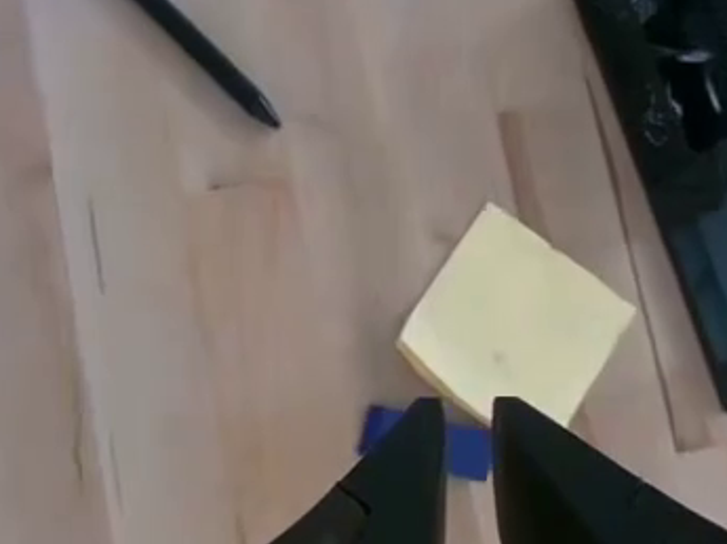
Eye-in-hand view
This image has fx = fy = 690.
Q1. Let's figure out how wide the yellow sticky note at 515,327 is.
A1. 7.6 centimetres.

